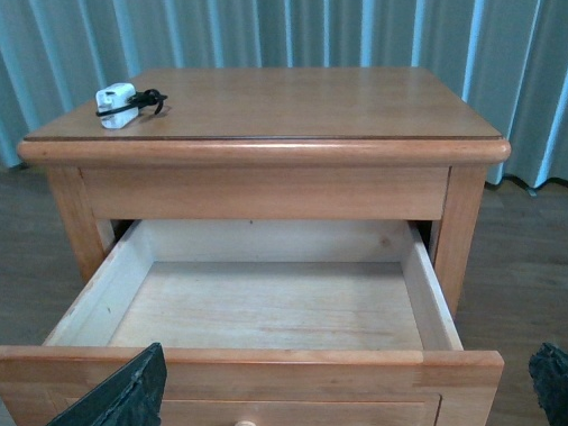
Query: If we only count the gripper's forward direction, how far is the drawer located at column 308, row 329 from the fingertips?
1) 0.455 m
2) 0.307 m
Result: 2
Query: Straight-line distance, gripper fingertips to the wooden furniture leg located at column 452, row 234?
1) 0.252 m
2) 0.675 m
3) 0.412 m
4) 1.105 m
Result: 3
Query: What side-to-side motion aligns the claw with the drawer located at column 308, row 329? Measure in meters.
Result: 0.006 m left
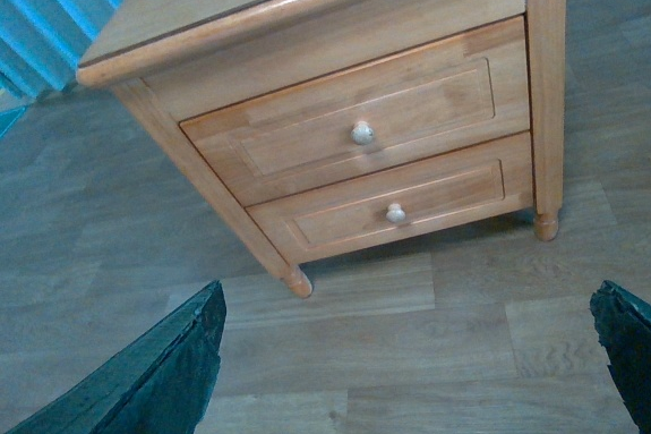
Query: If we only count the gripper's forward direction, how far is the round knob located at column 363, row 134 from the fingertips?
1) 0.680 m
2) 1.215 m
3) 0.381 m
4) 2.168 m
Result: 3
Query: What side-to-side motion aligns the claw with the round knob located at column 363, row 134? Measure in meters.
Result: 0.009 m left
